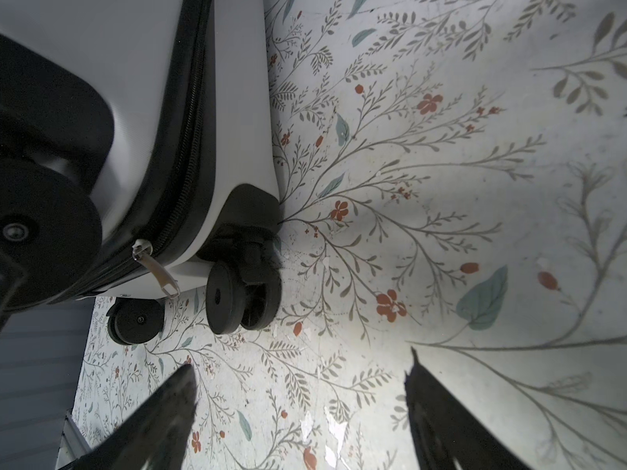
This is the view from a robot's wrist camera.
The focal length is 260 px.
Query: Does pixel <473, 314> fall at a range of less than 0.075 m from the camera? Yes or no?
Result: No.
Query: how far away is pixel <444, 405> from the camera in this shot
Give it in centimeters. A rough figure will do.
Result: 7
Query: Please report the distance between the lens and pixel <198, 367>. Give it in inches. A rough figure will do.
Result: 11
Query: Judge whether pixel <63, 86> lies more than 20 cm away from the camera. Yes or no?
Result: No.
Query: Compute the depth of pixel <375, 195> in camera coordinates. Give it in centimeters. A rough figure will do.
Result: 19
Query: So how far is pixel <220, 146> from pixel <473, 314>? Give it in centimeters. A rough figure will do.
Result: 18
